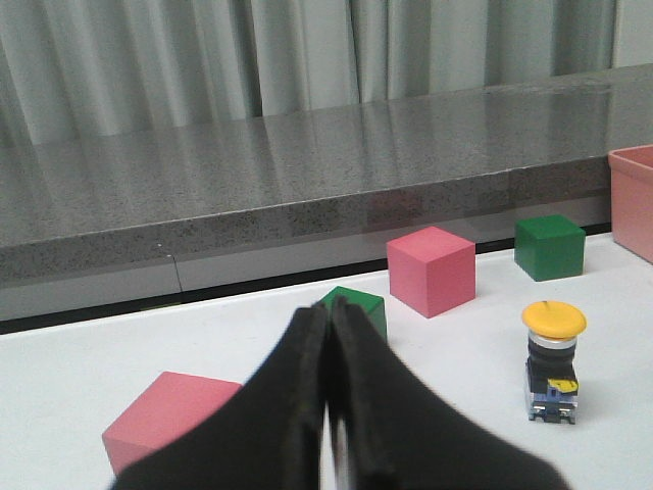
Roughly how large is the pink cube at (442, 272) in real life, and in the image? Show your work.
True size ≈ 8.2 cm
Opposite edges: (389, 272), (474, 272)
Size in the image = 474 - 389 = 85 px
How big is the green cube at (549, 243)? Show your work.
True size ≈ 6.7 cm
Opposite edges: (549, 215), (549, 279)
Size in the image = 279 - 215 = 64 px
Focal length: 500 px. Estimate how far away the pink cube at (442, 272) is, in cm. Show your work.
Distance = focal length · true size / size in the image = 500 · 8.2 / 85 = 48.2 cm
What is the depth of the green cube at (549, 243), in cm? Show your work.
Distance = focal length · true size / size in the image = 500 · 6.7 / 64 = 52.3 cm
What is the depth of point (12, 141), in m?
1.11
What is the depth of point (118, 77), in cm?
106.6
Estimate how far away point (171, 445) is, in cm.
6.4
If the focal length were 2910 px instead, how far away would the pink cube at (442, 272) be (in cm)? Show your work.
Distance = focal length · true size / size in the image = 2910 · 8.2 / 85 = 280.7 cm
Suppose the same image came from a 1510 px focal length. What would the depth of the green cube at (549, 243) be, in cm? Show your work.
Distance = focal length · true size / size in the image = 1510 · 6.7 / 64 = 158.1 cm
